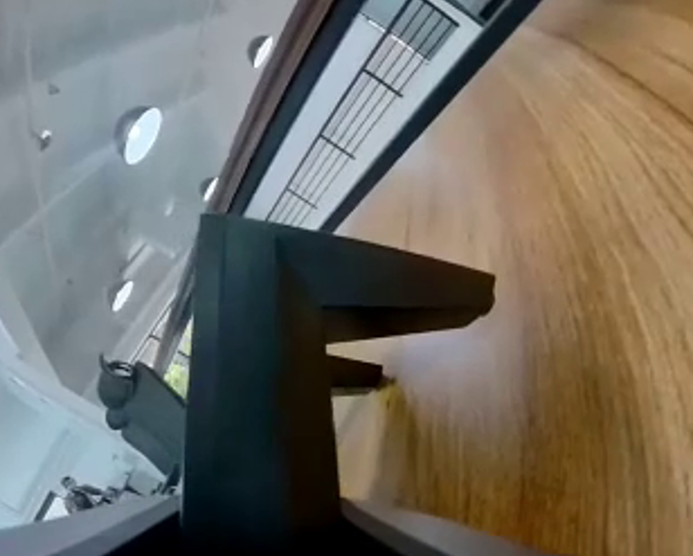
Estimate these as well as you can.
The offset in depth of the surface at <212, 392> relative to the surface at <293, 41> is -39.7 centimeters.
